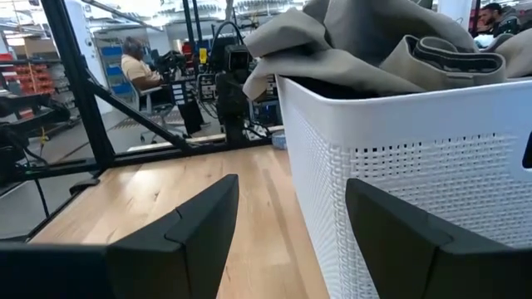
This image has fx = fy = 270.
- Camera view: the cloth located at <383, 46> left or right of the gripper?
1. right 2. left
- 1. right
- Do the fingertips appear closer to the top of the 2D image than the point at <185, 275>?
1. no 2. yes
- 2. yes
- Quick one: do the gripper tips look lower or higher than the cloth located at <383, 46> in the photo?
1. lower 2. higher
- 1. lower
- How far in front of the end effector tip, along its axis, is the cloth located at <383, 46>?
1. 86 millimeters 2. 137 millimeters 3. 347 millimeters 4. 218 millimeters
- 4. 218 millimeters
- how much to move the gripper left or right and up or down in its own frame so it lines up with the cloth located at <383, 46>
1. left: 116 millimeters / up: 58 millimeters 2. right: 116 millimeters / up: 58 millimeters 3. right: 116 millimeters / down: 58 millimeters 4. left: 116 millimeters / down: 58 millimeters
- 2. right: 116 millimeters / up: 58 millimeters
